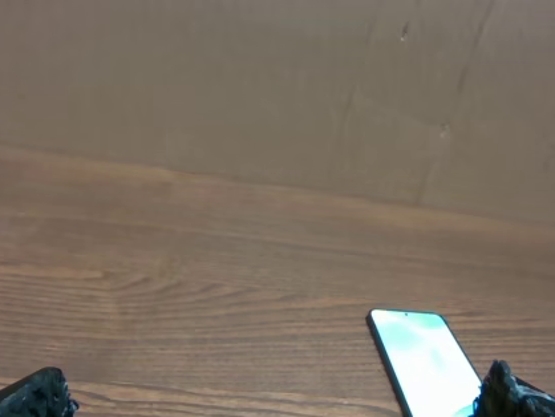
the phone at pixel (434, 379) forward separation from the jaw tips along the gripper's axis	18.3 centimetres
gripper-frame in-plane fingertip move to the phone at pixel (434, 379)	Right 12.0 centimetres; down 17.2 centimetres
